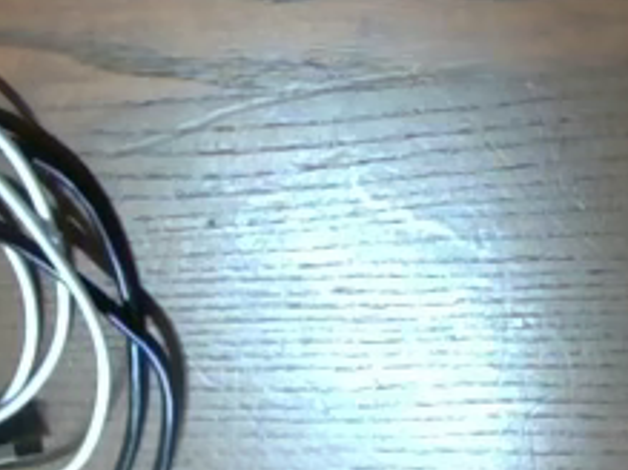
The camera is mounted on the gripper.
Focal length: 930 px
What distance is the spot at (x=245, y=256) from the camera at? Looks like 23.1 cm.
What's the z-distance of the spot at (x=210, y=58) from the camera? It's roughly 20.8 cm from the lens.
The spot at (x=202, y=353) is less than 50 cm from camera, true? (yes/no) yes
